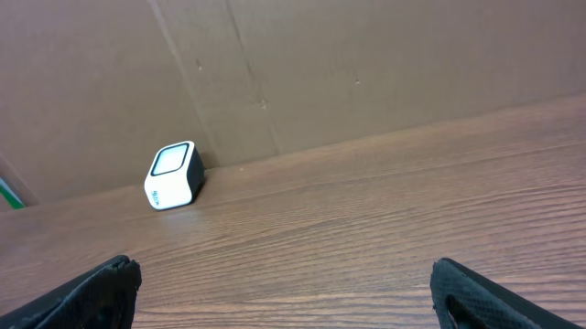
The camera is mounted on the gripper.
What distance is the point at (131, 124) from the camera at in inches? Digits only. -> 26.9
How much distance separates the camera from the point at (290, 270) in inches? Digits only. -> 13.5
distance camera the point at (346, 71)
Give it in inches. Digits only. -> 21.9
Give me the range from the camera to the point at (229, 258). Give it in inches. Digits only. -> 15.5
